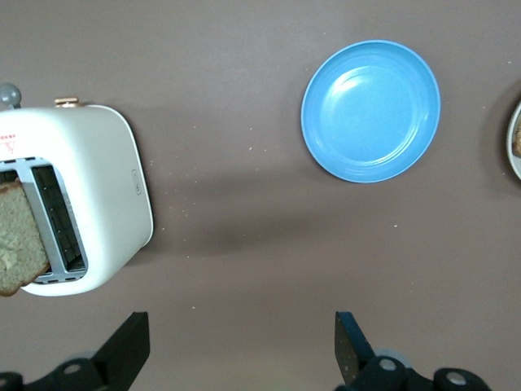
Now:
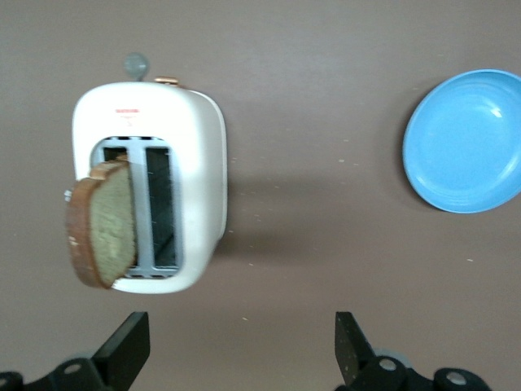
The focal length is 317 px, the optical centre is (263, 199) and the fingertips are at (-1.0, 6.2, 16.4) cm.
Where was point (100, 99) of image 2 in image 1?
out of view
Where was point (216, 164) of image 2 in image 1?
[117, 171]
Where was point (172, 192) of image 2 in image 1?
[65, 203]
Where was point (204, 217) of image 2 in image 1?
[101, 222]
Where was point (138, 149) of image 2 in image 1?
[26, 169]
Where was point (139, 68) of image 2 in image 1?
[12, 96]
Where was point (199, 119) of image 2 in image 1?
[75, 135]
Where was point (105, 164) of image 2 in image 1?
out of view
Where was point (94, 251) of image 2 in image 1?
out of view
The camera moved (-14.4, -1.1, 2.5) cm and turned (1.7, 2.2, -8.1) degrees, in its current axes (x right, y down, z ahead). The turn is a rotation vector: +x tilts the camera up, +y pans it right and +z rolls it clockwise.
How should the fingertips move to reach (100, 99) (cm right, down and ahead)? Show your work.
Match in image 1: out of view, so can't triangulate
Depth by eye ≈ 29.3 cm
Right of the camera = (x - centre x) × depth / focal length = (100 - 263) × 29.3 / 317 = -15.1 cm
Down from the camera = (y - centre y) × depth / focal length = (99 - 199) × 29.3 / 317 = -9.2 cm
Offset = (right, down, depth) - fingertips = (-15.1, -9.2, 29.3) - (-1.0, 6.2, 16.4) = (-14.1, -15.4, 12.9) cm
Would the fingertips close on that exact spot? no
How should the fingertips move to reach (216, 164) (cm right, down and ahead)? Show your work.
Match in image 1: (117, 171)
Lens distortion: small
With the camera's turn undone = (117, 171) rotated by (-1.7, -2.2, 8.1) degrees = (107, 159)
Disparity in x = 107 - 216 = -109 px
Pixels from centre = 107 - 263 = -156 px
Depth = (focal length × move right - pixels from centre × move ahead) / disparity = (317 × (-14.4) - (-156) × 2.5) / (-109) = (-4564.8 - (-390)) / (-109) = -4174.8 / (-109) = 38.3 cm
Right of the camera = (x - centre x) × depth / focal length = (216 - 263) × 38.3 / 317 = -5.7 cm
Down from the camera = (y - centre y) × depth / focal length = (164 - 199) × 38.3 / 317 = -4.2 cm
Offset = (right, down, depth) - fingertips = (-5.7, -4.2, 38.3) - (-1.0, 6.2, 16.4) = (-4.7, -10.4, 21.9) cm
Would the fingertips close on that exact spot? no
